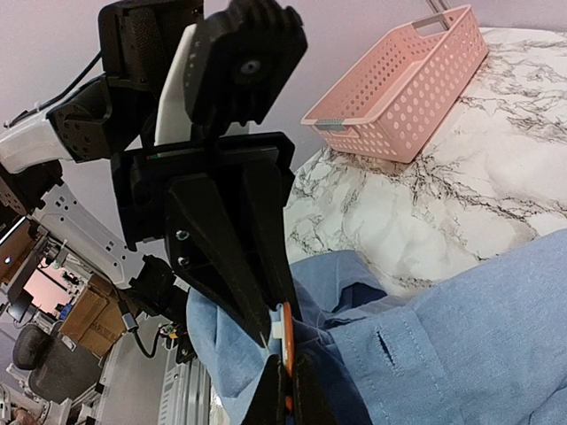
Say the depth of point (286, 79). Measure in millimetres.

I'd estimate 111 mm.

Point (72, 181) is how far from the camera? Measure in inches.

Maybe 21.6 in.

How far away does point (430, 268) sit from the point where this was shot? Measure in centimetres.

Roughly 24.4 cm.

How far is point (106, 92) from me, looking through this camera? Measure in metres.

0.177 m from the camera.

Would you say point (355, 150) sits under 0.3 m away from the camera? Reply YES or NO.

NO

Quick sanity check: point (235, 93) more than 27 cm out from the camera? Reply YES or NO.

NO

